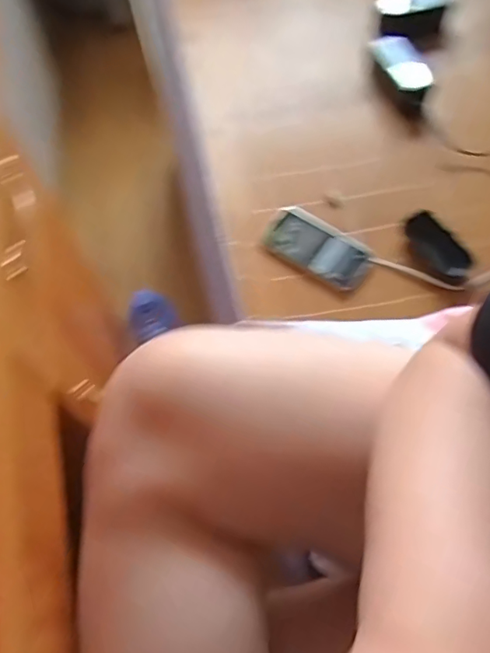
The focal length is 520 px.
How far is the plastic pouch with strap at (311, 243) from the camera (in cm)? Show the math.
Endpoints: (271, 222), (365, 276)
Actual size ≈ 15.3 cm
Size in the image = sqrt((365 - 271)^2 + (276 - 222)^2) = 108 px
Distance from the camera = focal length * actual size / size in the image = 520 * 15.3 / 108 = 73.7 cm
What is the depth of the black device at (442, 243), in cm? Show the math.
Endpoints: (406, 219), (466, 280)
Actual size ≈ 11.9 cm
Size in the image = sqrt((466 - 406)^2 + (280 - 219)^2) = 86 px
Distance from the camera = focal length * actual size / size in the image = 520 * 11.9 / 86 = 72.0 cm
